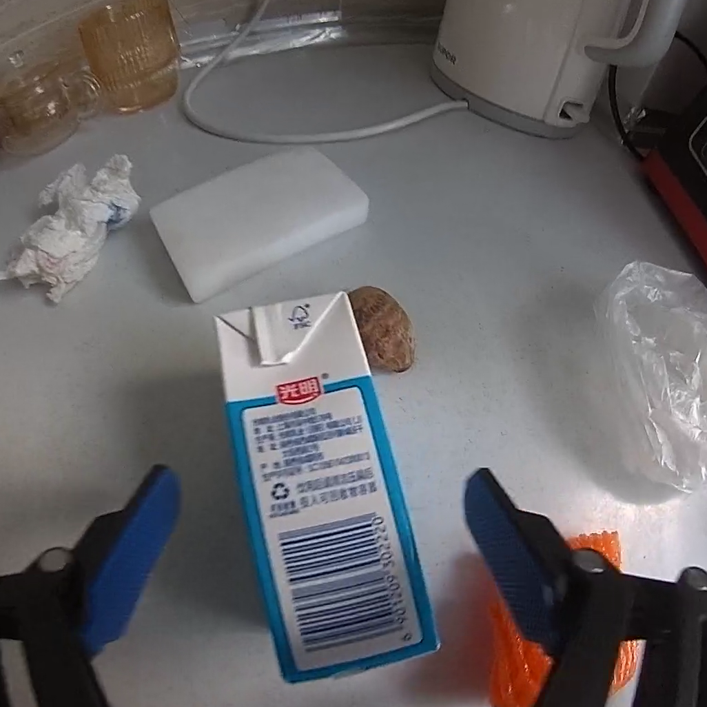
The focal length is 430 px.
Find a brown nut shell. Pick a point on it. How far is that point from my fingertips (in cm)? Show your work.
Where the fingertips would meet: at (318, 478), depth ≈ 13.1 cm
Brown nut shell: at (386, 329), depth ≈ 16.8 cm
Forward = object depth - fingertip depth = 16.8 - 13.1 = 3.7 cm
Right of the fingertips ≈ 2.7 cm
Down from the fingertips ≈ -5.0 cm
Total distance = √(forward² + right² + down²) = √(3.7² + 2.7² + (-5.0)²) = 6.8 cm
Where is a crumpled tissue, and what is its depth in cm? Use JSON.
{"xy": [73, 229], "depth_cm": 19.1}
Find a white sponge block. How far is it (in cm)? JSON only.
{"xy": [258, 222], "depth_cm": 19.7}
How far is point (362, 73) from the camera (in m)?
0.298
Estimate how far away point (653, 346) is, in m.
0.153
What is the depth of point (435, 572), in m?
0.151
